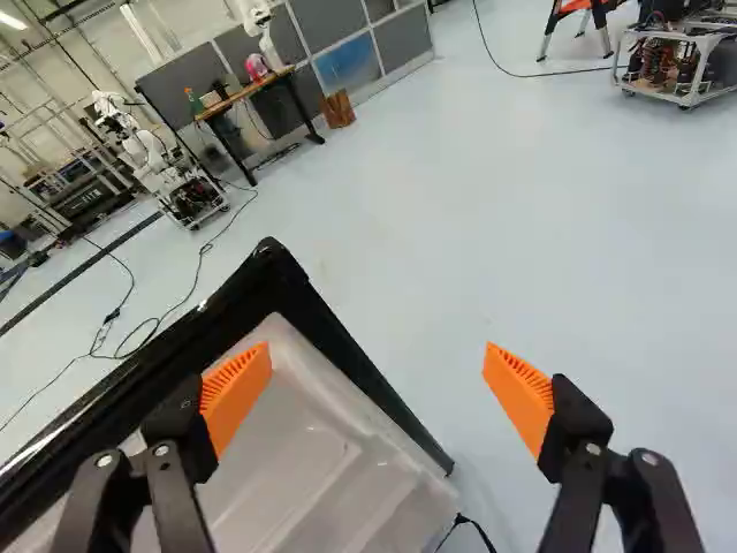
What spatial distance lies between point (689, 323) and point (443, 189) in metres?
1.28

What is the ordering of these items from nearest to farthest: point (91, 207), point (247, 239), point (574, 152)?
point (574, 152) → point (247, 239) → point (91, 207)

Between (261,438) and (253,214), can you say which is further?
(253,214)

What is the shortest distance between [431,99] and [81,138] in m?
5.52

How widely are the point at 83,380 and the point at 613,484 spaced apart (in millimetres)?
2585

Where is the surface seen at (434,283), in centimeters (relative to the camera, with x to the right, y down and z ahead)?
(24.4, -2.3, 123.1)

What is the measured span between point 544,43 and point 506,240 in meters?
2.39

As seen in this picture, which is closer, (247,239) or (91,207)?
(247,239)

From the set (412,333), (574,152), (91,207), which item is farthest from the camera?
(91,207)

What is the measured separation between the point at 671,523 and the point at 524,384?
6.5 cm

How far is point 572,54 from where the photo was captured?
2.41m

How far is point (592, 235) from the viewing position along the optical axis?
3.688 ft

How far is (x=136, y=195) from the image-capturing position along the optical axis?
4.45 metres

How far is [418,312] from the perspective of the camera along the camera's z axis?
1.15 metres

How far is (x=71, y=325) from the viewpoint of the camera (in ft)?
7.49

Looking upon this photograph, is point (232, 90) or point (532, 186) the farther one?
point (232, 90)

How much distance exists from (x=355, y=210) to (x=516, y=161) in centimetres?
104.9

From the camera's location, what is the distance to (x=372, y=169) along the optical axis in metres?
2.23

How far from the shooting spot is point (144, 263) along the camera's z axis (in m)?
2.60

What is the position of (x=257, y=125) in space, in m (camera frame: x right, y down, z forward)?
(-1.412, -1.888, 3.123)

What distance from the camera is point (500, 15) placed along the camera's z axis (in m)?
4.20

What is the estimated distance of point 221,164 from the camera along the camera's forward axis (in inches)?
120.87

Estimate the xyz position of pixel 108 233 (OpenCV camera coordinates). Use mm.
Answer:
(-3863, -800, 3815)
